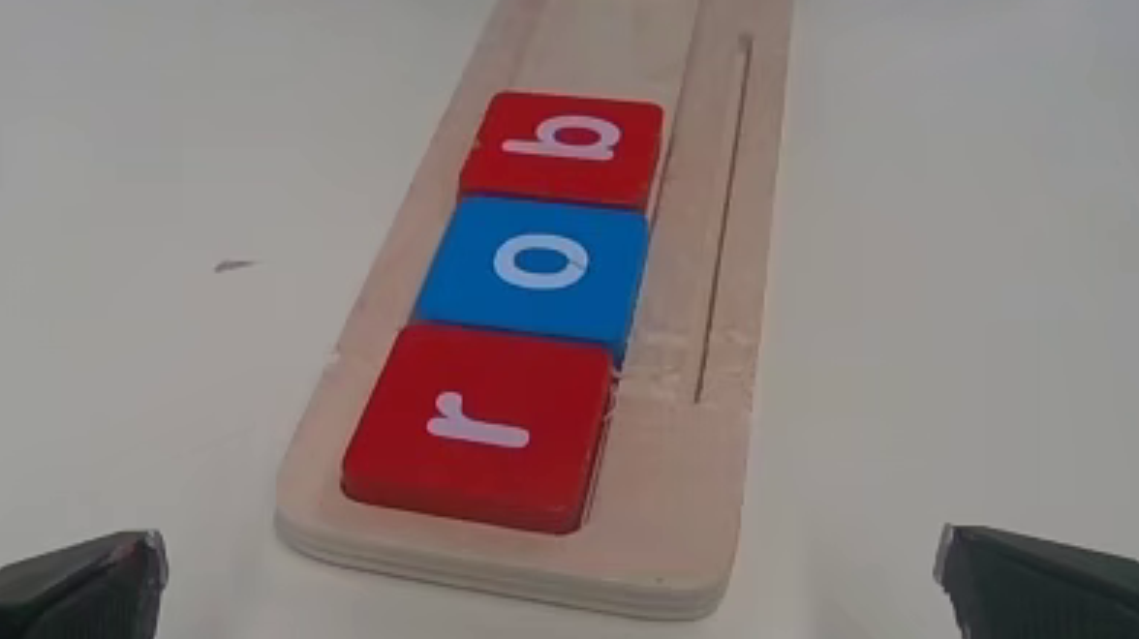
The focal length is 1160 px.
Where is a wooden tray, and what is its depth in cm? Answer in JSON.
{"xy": [684, 36], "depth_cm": 22.9}
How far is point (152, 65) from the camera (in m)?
0.239
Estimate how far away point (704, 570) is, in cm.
14.0
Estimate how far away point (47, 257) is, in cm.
19.9
